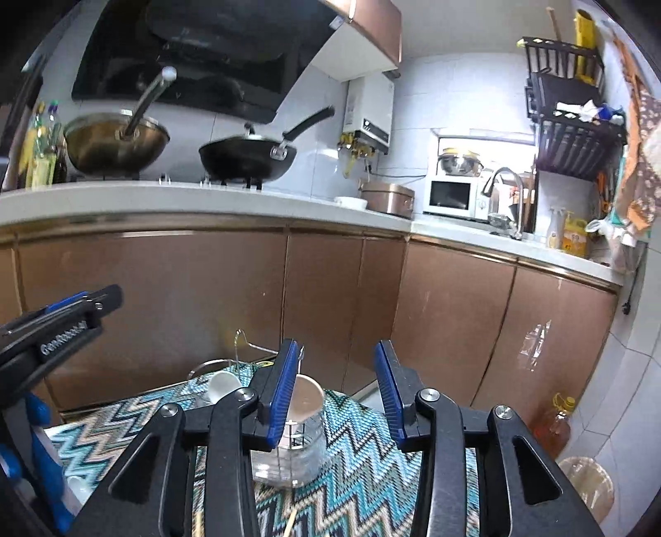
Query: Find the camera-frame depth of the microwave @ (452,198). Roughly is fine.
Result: It's roughly 1311 mm from the lens.
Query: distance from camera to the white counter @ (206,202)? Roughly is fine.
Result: About 379 mm.
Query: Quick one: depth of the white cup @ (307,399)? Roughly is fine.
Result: I'd estimate 236 mm.
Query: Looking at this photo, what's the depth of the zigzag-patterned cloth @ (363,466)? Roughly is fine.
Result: Estimated at 271 mm.
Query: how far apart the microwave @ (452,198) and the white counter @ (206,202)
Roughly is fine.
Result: They're about 1339 mm apart.
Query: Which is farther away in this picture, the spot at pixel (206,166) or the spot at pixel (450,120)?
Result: The spot at pixel (450,120) is the farther one.
